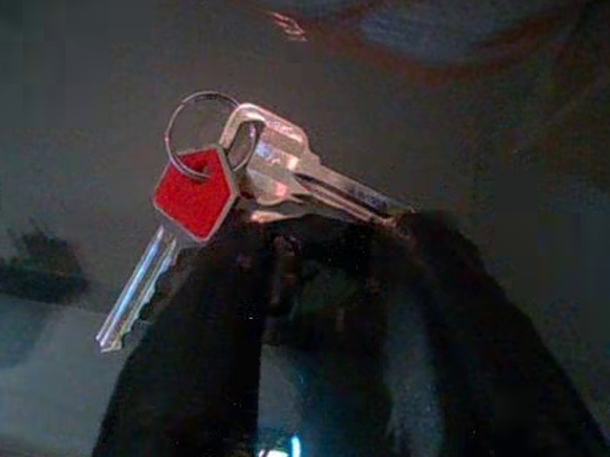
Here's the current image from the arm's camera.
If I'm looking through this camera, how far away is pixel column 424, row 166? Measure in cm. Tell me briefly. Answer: Pixel column 424, row 166 is at a depth of 11.2 cm.
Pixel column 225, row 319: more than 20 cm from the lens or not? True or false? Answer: false
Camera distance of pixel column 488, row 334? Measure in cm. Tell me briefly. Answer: In this image, the depth of pixel column 488, row 334 is roughly 7.3 cm.
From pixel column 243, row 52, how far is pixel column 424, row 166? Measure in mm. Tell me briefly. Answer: Between pixel column 243, row 52 and pixel column 424, row 166, the distance is 49 mm.
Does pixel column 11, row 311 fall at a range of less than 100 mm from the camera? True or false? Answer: false
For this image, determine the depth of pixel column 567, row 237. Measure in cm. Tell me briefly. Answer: In this image, the depth of pixel column 567, row 237 is roughly 9.8 cm.
